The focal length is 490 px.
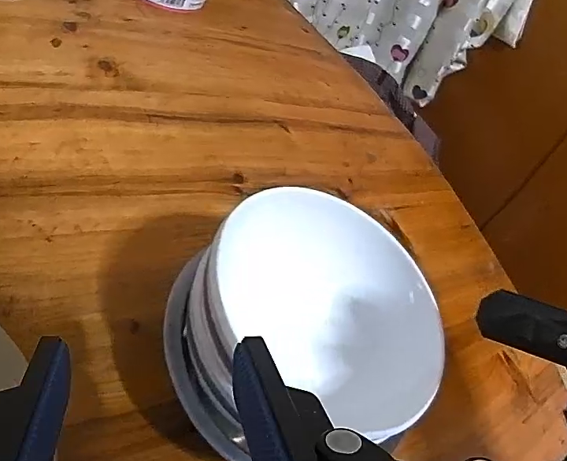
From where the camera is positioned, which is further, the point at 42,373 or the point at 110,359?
the point at 110,359

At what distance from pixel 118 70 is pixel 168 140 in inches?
3.32

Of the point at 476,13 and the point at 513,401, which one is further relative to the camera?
the point at 476,13

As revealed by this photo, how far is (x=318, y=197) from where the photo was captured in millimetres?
220

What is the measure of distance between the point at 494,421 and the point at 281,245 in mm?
229

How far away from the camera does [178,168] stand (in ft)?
1.012

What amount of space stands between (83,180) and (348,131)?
26.7 cm

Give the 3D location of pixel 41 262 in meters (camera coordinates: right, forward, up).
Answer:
(-0.119, 0.218, -0.016)

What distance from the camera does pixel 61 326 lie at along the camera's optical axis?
203 mm

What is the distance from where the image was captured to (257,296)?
190 millimetres

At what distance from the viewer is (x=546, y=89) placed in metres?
0.930

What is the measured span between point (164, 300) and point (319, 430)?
166mm

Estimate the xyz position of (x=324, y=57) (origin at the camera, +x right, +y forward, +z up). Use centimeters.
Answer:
(5.6, 55.5, 20.4)

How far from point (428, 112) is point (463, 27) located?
10.11 inches

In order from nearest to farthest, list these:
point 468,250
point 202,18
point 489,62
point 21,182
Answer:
1. point 21,182
2. point 468,250
3. point 202,18
4. point 489,62

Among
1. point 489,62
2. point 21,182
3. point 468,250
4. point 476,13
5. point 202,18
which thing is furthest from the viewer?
point 489,62

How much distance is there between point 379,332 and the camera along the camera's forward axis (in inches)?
8.29

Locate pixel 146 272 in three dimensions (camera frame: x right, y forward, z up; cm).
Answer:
(-7.2, 24.6, -2.2)

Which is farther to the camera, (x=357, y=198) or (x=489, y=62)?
(x=489, y=62)

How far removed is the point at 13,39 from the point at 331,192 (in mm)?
279

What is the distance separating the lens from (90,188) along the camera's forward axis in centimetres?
26.2

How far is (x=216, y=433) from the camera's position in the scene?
0.168 m

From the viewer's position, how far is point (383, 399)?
18.2 centimetres
